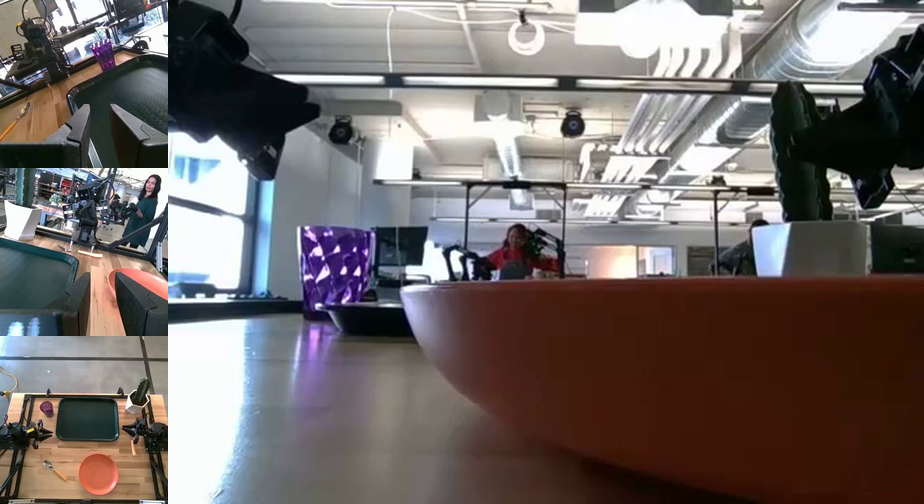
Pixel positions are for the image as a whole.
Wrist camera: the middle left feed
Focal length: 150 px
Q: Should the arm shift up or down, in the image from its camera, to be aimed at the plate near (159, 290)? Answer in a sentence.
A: Nudge it down.
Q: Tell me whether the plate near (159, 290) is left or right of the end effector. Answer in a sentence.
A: The answer is right.
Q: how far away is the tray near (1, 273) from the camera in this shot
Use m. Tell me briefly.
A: Depth: 0.394 m.
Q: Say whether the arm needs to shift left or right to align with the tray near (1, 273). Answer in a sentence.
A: That's left.
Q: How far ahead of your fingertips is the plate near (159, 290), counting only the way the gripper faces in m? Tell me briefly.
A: 0.316 m or so.
